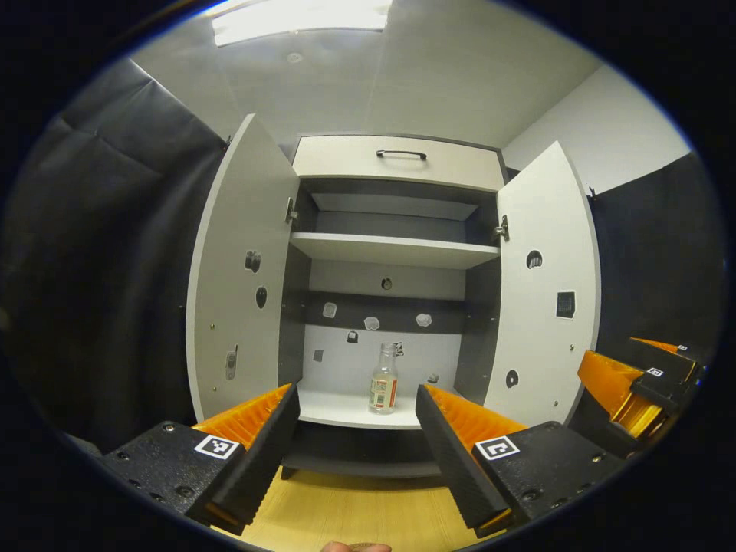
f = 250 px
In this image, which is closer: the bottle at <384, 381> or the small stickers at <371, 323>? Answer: The bottle is nearer.
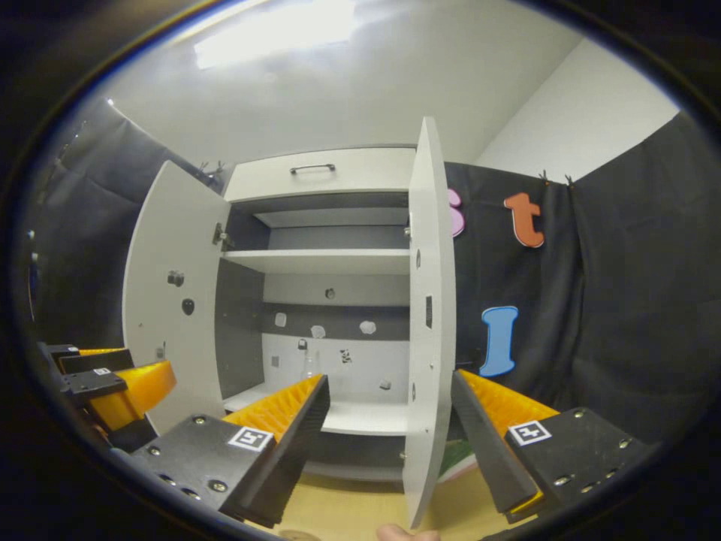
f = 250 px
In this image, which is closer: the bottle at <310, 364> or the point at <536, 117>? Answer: The bottle at <310, 364> is nearer.
